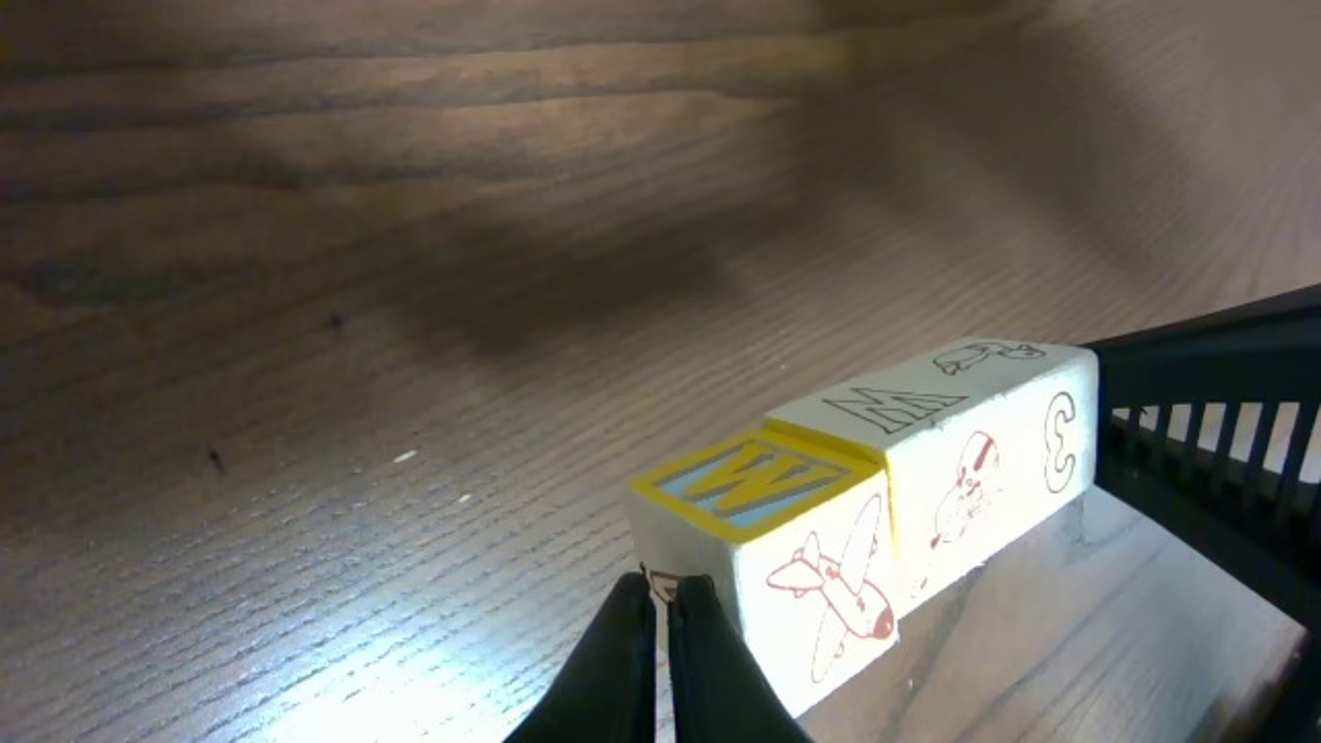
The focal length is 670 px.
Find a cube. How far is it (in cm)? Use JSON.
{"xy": [836, 512], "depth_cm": 9.2}
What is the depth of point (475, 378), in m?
0.17
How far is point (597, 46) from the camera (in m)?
0.19
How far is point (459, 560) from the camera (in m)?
0.17
